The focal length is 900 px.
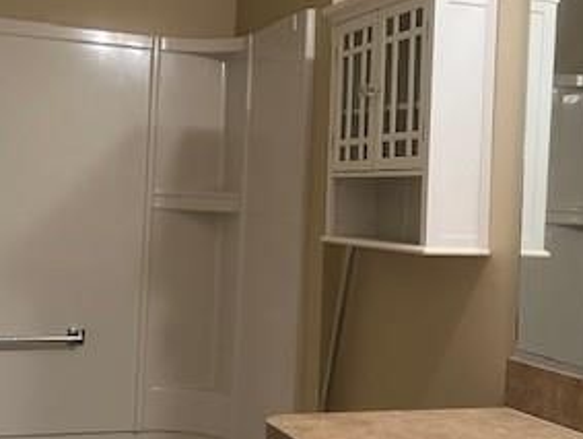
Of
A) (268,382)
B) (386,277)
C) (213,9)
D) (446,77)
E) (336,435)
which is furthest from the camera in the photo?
(213,9)

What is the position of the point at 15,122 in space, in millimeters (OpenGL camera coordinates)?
(-982, 344, -3161)

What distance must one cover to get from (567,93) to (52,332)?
211 centimetres

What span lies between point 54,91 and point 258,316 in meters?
1.09

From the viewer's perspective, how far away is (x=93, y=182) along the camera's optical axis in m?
3.28

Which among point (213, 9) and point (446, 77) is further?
point (213, 9)

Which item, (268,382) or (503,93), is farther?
(268,382)

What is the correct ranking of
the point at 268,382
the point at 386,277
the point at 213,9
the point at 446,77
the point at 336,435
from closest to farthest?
the point at 336,435 → the point at 446,77 → the point at 386,277 → the point at 268,382 → the point at 213,9

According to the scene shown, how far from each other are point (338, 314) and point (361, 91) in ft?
2.32

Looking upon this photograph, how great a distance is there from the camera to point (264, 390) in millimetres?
2938

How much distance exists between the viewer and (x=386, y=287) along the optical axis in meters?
2.41

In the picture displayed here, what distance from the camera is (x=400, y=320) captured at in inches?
92.2

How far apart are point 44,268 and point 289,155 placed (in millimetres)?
1037

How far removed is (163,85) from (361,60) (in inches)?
51.7

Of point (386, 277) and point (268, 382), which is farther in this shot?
point (268, 382)

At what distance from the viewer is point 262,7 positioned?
3211 mm

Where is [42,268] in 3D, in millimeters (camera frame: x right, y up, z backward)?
(-896, -177, -3213)

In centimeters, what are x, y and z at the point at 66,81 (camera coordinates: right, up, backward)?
(-81, 50, -321)

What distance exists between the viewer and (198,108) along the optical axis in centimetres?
340

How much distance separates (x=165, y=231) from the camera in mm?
3376

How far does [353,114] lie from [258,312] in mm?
1014

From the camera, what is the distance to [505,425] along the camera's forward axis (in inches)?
67.8

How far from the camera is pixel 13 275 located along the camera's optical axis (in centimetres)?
318
